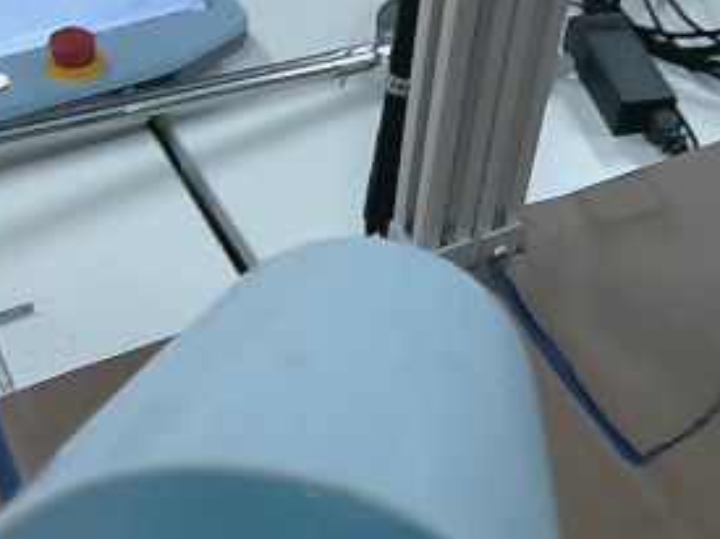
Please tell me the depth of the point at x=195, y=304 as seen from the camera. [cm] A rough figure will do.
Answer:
Somewhere near 70 centimetres.
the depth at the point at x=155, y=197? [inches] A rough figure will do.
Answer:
It's roughly 30 inches from the lens.
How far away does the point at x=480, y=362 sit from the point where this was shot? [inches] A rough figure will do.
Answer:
The point at x=480, y=362 sits about 7 inches away.
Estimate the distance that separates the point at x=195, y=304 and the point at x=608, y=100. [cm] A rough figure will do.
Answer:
Close to 33 centimetres.
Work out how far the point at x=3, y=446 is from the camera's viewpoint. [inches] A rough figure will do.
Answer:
About 21 inches from the camera.
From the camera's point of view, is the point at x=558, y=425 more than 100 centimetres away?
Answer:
Nope.
